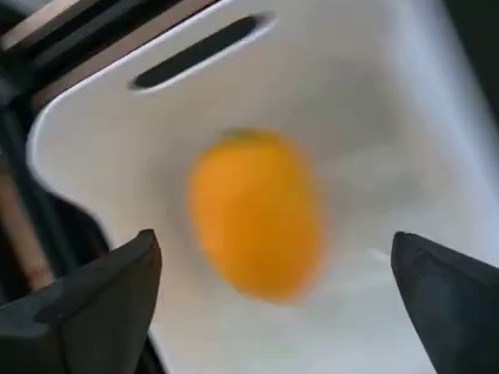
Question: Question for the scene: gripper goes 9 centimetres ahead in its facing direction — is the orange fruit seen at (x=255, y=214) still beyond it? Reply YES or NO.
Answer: NO

